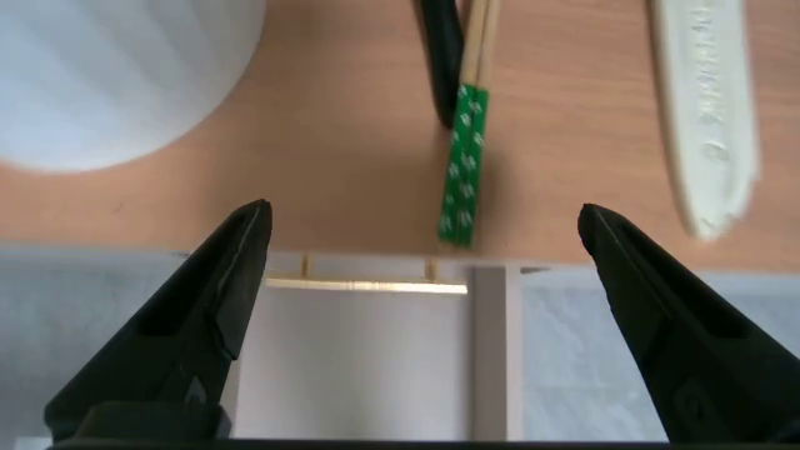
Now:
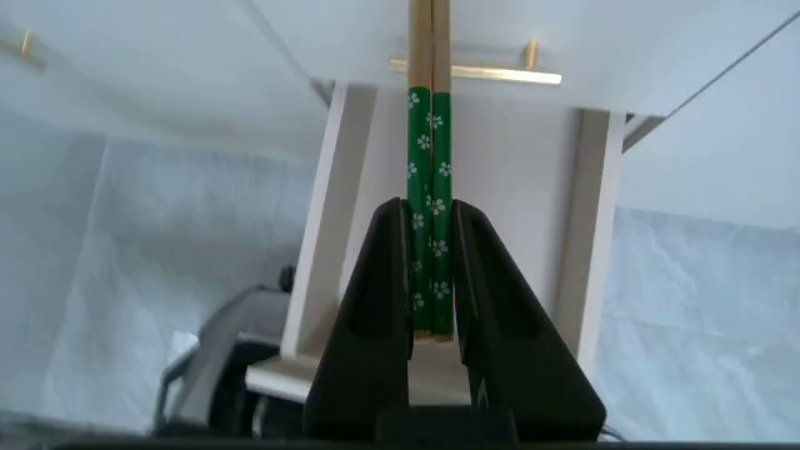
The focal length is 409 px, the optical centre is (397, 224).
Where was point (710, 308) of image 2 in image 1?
[595, 362]
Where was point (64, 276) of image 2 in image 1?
out of view
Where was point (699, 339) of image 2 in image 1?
[590, 393]
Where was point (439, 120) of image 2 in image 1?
moved
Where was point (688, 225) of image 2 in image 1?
[568, 289]
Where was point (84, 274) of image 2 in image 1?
out of view
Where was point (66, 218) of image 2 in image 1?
out of view
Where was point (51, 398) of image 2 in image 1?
out of view
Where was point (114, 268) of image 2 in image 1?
out of view
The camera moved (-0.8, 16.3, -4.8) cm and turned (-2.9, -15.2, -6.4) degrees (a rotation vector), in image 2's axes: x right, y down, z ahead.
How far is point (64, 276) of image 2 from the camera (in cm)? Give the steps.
Match in image 1: out of view, so can't triangulate
Estimated depth ≈ 111.3 cm
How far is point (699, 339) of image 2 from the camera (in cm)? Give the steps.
Match in image 1: (590, 393)
Lens distortion: small
Without the rotation = (590, 393) rotated by (2.9, 15.2, 6.4) degrees = (714, 427)
Disparity in y = 427 - 339 = 88 px
Pixels from centre = 427 - 224 = 203 px
Depth = (focal length * move down - pixels from centre * move ahead) / disparity = (409 * 16.3 - 203 * (-4.8)) / 88 = (6666.7 - (-974.4)) / 88 = 7641.1 / 88 = 86.8 cm
